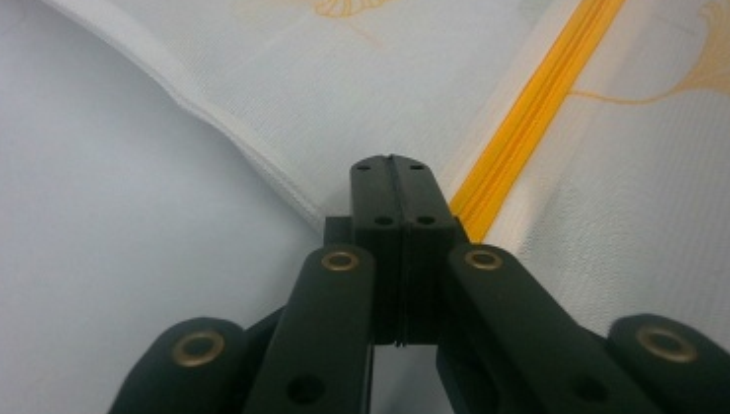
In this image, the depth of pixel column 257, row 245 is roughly 0.108 metres.
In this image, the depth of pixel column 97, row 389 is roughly 0.090 metres.
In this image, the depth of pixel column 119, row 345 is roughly 0.095 metres.
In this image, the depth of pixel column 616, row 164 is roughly 0.122 metres.
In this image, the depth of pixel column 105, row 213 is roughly 0.110 metres.
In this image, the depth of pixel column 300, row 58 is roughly 0.137 metres.
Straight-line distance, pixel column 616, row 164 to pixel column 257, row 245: 0.102 metres.
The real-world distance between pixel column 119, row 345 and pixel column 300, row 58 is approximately 0.096 metres.
